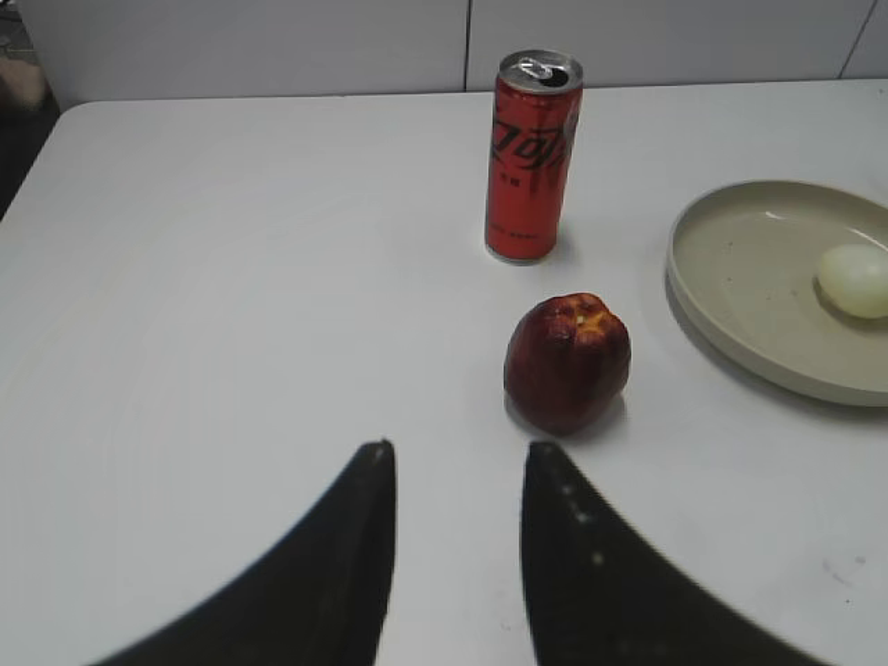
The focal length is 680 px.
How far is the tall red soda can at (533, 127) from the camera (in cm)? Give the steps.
True size ≈ 13.9 cm
Edge pixels: (514, 261), (544, 51)
Size in pixels = sqrt((544 - 514)^2 + (261 - 51)^2) = 212 px
Depth = focal length * true size / size in pixels = 680 * 13.9 / 212 = 44.6 cm
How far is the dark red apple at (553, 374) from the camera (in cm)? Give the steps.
True size ≈ 7.3 cm
Edge pixels: (518, 410), (614, 314)
Size in pixels = sqrt((614 - 518)^2 + (410 - 314)^2) = 136 px
Depth = focal length * true size / size in pixels = 680 * 7.3 / 136 = 36.5 cm
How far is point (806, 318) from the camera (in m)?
0.442
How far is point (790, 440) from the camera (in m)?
0.379
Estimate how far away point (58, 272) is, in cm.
48.6
